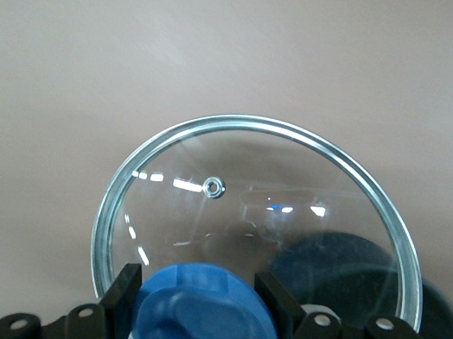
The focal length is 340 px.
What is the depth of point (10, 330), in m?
0.10
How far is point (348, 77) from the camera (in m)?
0.31
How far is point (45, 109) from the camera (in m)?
0.31
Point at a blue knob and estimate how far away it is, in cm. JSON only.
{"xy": [204, 310], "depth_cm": 13.5}
